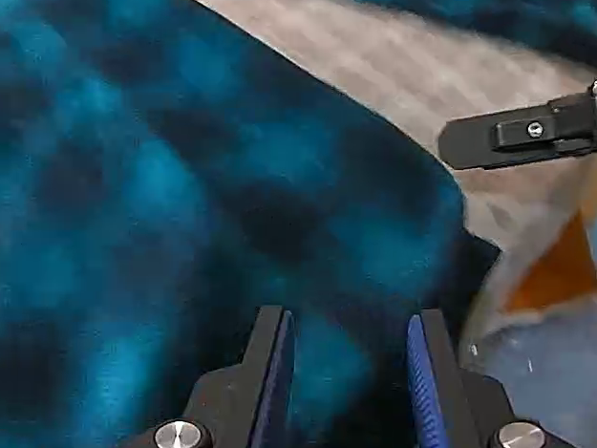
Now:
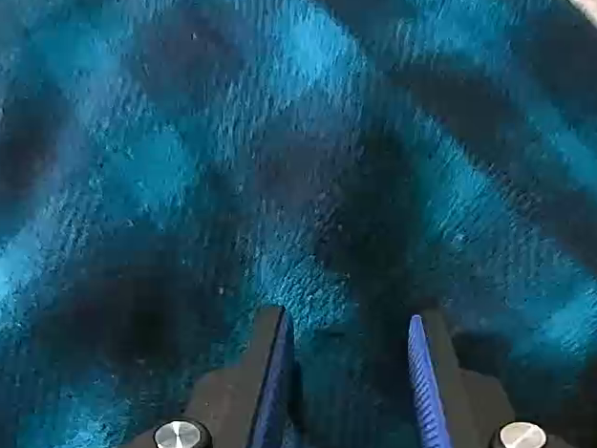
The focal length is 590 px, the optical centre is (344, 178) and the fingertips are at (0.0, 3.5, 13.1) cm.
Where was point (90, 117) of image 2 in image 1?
[2, 235]
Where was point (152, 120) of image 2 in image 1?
[47, 237]
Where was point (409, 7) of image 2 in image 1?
[244, 143]
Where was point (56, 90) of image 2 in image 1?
out of view
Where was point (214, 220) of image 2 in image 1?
[95, 316]
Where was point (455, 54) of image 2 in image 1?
[278, 180]
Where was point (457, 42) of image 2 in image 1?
[281, 169]
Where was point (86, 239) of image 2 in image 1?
[1, 328]
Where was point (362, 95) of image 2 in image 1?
[202, 217]
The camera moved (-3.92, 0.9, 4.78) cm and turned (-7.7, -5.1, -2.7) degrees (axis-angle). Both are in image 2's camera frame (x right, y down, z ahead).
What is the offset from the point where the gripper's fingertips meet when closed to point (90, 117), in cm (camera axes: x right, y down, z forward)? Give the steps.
Same point in image 1: (2, 235)
Lens distortion: too large to triangulate
Depth by eye ≈ 13.8 cm
Right of the camera ≈ -6.4 cm
Down from the camera ≈ -1.5 cm
Offset = (right, down, depth) − fingertips = (-6.4, -1.5, 13.8) − (0.0, 3.5, 13.1) = (-6.4, -5.0, 0.7) cm
Would the fingertips close on that exact spot? no
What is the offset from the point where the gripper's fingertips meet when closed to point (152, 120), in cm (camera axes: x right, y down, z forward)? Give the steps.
Same point in image 1: (47, 237)
Lens distortion: too large to triangulate
Depth by eye ≈ 13.9 cm
Right of the camera ≈ -4.7 cm
Down from the camera ≈ -1.4 cm
Offset = (right, down, depth) − fingertips = (-4.7, -1.4, 13.9) − (0.0, 3.5, 13.1) = (-4.7, -4.9, 0.8) cm
Would the fingertips close on that exact spot? no
